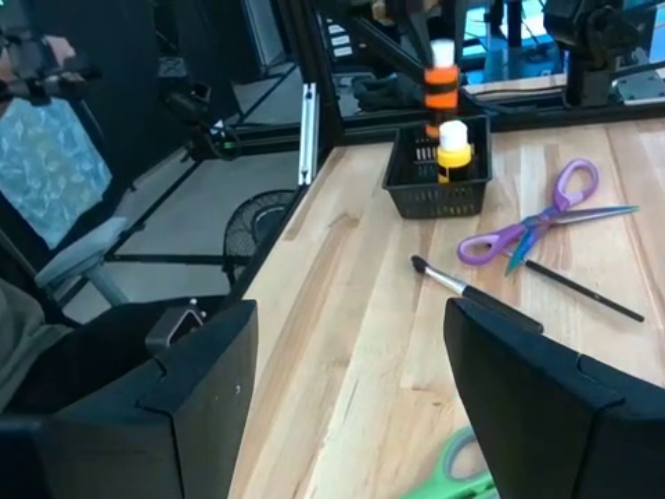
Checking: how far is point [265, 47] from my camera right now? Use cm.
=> 366 cm
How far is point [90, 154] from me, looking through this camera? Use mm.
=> 2440 mm
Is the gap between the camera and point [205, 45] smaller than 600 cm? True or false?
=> true
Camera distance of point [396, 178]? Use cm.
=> 53 cm
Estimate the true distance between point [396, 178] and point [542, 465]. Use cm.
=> 47 cm
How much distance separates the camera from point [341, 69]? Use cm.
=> 66 cm
